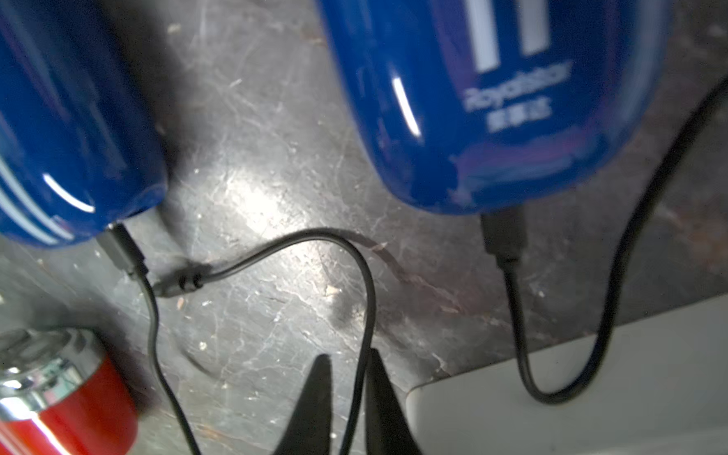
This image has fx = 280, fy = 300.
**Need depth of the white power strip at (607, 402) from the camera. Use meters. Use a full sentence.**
The depth of the white power strip at (607, 402) is 0.082 meters.

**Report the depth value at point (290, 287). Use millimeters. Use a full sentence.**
Measured from the camera, point (290, 287) is 104 millimeters away.

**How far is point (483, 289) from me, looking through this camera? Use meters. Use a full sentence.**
Point (483, 289) lies at roughly 0.097 meters from the camera.

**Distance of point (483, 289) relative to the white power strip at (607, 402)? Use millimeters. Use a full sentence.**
Measured point to point, the white power strip at (607, 402) and point (483, 289) are 40 millimeters apart.

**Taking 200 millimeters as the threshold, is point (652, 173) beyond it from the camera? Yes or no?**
no

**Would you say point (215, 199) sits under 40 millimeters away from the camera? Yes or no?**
no

